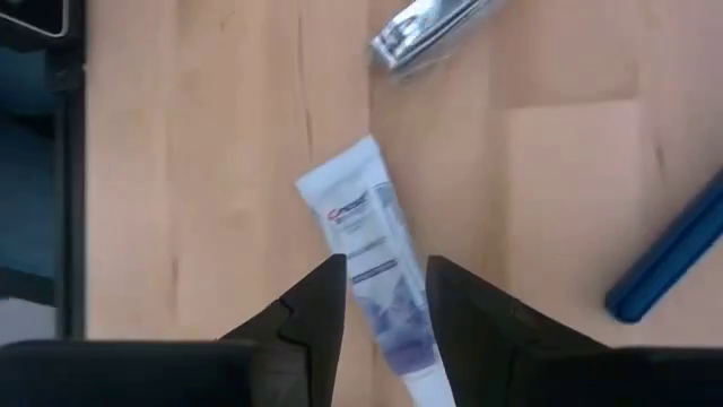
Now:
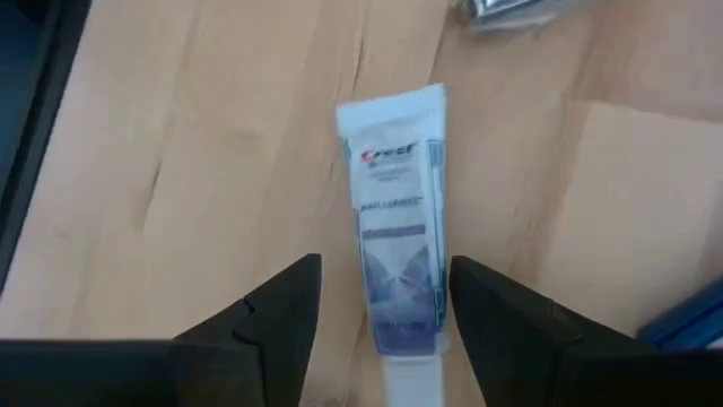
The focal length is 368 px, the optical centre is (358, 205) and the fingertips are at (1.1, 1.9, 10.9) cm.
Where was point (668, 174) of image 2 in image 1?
[592, 155]
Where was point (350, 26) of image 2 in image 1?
[293, 100]
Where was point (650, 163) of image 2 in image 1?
[573, 149]
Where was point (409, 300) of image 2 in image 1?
[403, 324]
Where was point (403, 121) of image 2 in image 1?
[351, 176]
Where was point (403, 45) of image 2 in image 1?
[340, 105]
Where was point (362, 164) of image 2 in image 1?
[331, 223]
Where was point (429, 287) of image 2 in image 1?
[415, 308]
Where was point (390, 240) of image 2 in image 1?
[373, 278]
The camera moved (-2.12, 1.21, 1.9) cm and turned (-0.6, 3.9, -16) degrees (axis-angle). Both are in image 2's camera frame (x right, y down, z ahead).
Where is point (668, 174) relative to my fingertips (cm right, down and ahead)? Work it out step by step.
In image 1: (592, 155)
Lens distortion: small
Without the rotation = (592, 155) rotated by (0.6, -3.9, 16) degrees = (564, 214)
Disparity in x = 564 - 668 = -104 px
Pixels from centre = 564 - 358 = 206 px
Depth = (focal length · move right - pixels from centre · move ahead) / disparity = (368 · (-2.12) - 206 · 1.9) / (-104) = (-780.16 - 391.4) / (-104) = -1171.56 / (-104) = 11.3 cm
Right of the camera ≈ 9.7 cm
Down from the camera ≈ -1.0 cm
From the fingertips = (right, down, depth) - fingertips = (9.7, -1.0, 11.3) - (1.1, 1.9, 10.9) = (8.6, -2.9, 0.4) cm
Would the fingertips close on that exact spot? no
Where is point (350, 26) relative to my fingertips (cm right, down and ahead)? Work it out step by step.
In image 1: (293, 100)
Lens distortion: small
Without the rotation = (293, 100) rotated by (0.6, -3.9, 16) degrees = (300, 77)
Disparity in y = 77 - 26 = 51 px
Pixels from centre = 77 - 205 = -128 px
Depth = (focal length · move down - pixels from centre · move ahead) / disparity = (368 · 1.21 - (-128) · 1.9) / 51 = (445.28 - (-243.2)) / 51 = 688.48 / 51 = 13.5 cm
Right of the camera = (x - centre x) · depth / focal length = (350 - 358) · 13.5 / 368 = -0.3 cm
Down from the camera = (y - centre y) · depth / focal length = (26 - 205) · 13.5 / 368 = -6.6 cm
From the fingertips = (right, down, depth) - fingertips = (-0.3, -6.6, 13.5) - (1.1, 1.9, 10.9) = (-1.4, -8.5, 2.6) cm
Would the fingertips close on that exact spot? no
